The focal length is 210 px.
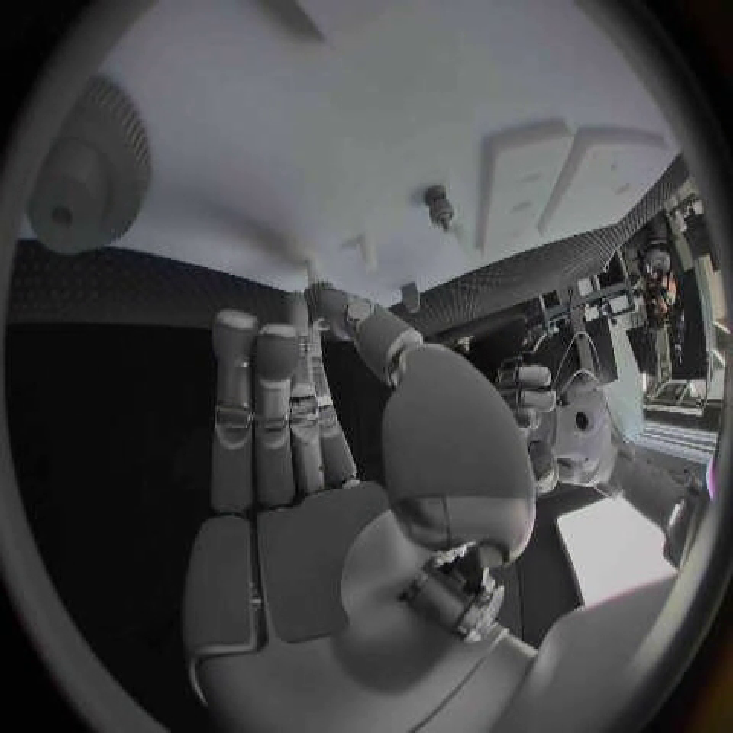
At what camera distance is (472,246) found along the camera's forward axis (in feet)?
0.539

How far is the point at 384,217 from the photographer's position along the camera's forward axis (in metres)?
0.113

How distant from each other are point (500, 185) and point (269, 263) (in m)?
0.152

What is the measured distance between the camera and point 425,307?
341mm

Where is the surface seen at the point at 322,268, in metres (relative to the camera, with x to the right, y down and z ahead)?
(-0.028, -0.061, 0.151)

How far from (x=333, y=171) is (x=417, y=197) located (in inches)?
2.06

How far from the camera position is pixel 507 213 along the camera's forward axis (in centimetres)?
11.3

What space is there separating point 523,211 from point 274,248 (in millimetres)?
181

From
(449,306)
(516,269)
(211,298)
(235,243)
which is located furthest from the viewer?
(449,306)

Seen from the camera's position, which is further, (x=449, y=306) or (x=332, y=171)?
(x=449, y=306)

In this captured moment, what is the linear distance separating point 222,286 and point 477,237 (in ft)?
0.693

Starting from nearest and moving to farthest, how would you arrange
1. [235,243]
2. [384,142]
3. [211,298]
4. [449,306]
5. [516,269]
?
[384,142], [235,243], [211,298], [516,269], [449,306]

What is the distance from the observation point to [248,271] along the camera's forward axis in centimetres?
12.5

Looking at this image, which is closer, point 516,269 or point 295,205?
point 295,205

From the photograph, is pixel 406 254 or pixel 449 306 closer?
pixel 406 254

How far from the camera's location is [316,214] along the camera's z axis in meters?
0.099

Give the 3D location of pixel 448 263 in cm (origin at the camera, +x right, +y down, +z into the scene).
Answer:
(9.0, -8.4, 19.0)

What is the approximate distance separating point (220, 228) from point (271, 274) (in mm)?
56

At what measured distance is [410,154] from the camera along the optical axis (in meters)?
0.074

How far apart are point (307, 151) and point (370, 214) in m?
0.052

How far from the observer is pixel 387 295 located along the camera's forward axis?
0.783ft

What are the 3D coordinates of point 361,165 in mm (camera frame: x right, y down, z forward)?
(1, -72, 76)

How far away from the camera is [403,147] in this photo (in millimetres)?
70
